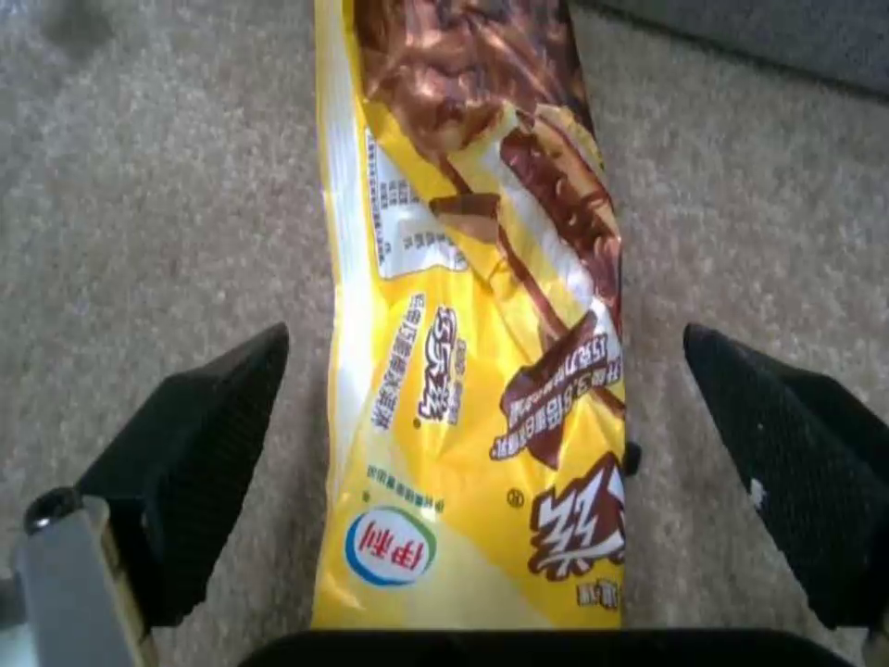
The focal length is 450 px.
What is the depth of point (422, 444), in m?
0.118
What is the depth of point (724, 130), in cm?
15.6
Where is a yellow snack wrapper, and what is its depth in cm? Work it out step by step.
Pixel: (482, 305)
Endpoints: (335, 314), (620, 315)
Size in the image = √((620 − 335)² + (315 − 314)²) = 285 px
Actual size ≈ 8.0 cm
Distance from the camera = focal length × actual size ÷ size in the image = 450 × 8.0 ÷ 285 = 12.6 cm
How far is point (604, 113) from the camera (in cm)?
16.0
